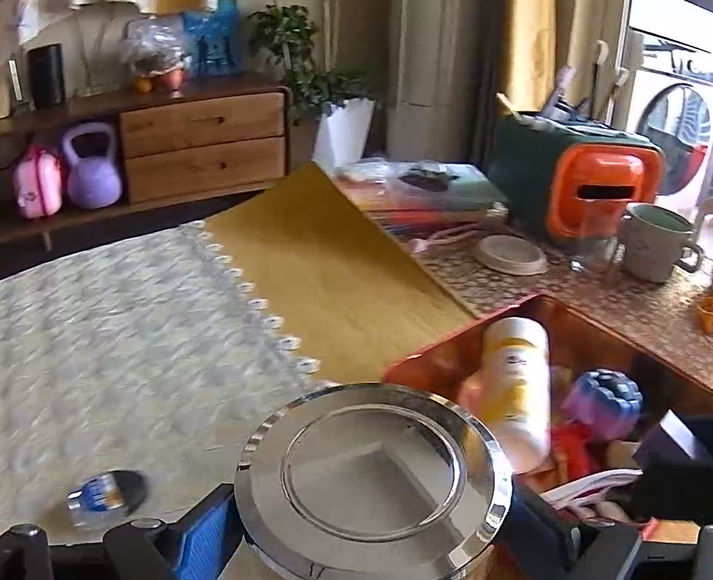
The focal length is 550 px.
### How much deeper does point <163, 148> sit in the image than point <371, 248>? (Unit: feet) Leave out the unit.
3.2

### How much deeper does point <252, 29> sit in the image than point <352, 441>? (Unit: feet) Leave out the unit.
5.4

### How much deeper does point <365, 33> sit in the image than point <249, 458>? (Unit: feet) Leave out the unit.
5.4

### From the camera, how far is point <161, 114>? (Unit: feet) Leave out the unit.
5.0

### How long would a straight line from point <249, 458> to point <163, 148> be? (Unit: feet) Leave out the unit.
5.3

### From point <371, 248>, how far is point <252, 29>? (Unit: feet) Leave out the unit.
5.0

